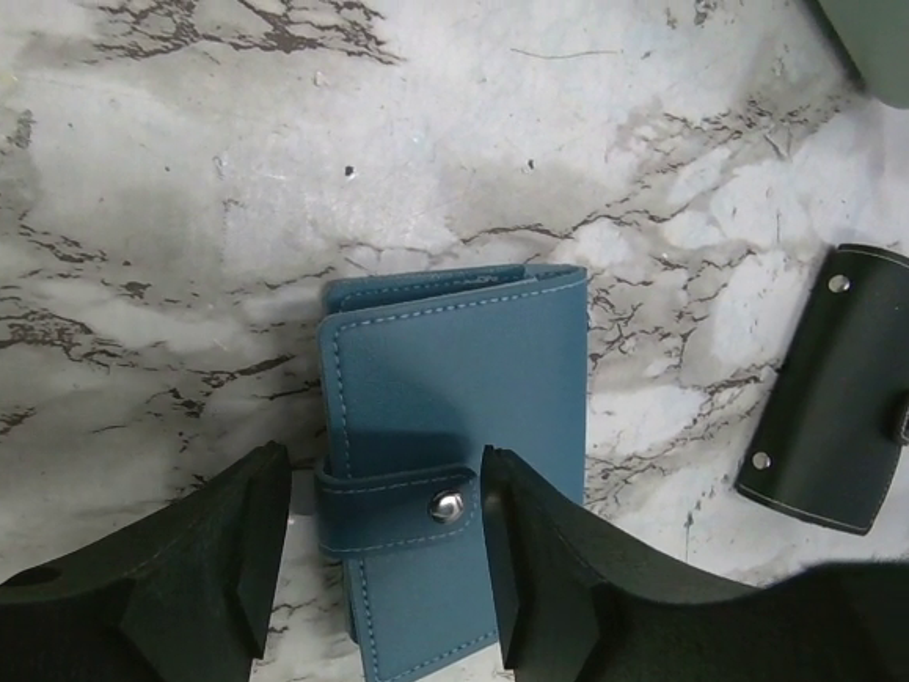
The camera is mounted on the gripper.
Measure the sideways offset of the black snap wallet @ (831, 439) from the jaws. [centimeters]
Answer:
right: 17.0
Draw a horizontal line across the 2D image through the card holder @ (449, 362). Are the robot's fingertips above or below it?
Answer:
below
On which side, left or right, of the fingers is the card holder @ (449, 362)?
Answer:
right
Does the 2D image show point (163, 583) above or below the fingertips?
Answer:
below
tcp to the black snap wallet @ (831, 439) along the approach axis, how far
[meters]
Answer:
0.054
